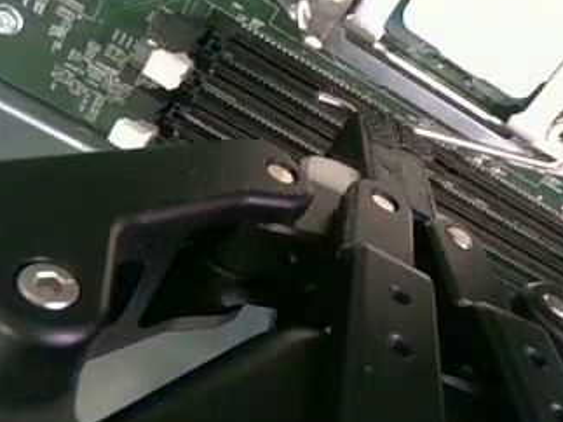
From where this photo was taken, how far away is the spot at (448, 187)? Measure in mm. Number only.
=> 187
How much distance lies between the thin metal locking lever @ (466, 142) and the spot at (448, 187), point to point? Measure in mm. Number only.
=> 14
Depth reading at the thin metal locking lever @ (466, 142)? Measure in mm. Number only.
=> 181
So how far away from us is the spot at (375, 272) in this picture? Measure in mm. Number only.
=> 94
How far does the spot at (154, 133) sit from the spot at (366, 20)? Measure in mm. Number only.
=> 58
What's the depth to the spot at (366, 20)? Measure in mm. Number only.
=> 160
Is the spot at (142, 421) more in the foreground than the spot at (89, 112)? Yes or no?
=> yes
